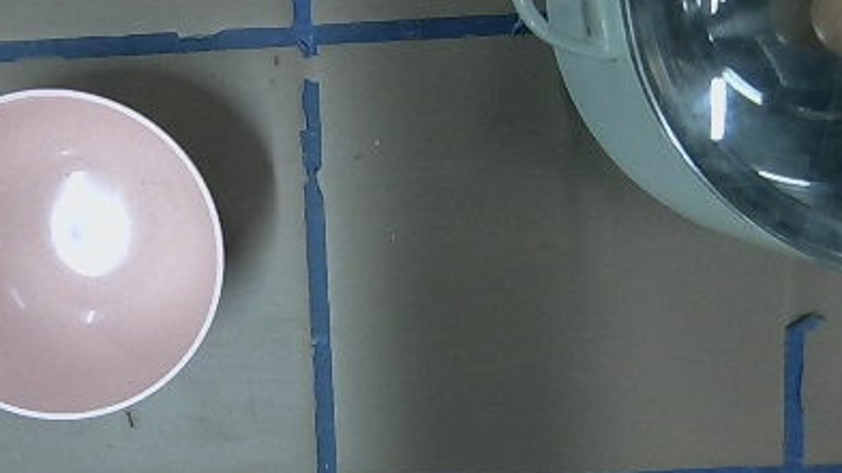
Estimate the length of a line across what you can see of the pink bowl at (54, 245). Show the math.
Real span ~ 14.7 cm
Opposite edges: (55, 90), (55, 418)
Apparent span = 418 - 90 = 328 px
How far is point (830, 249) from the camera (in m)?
0.366
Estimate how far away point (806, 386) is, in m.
0.505
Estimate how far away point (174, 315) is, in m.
0.476
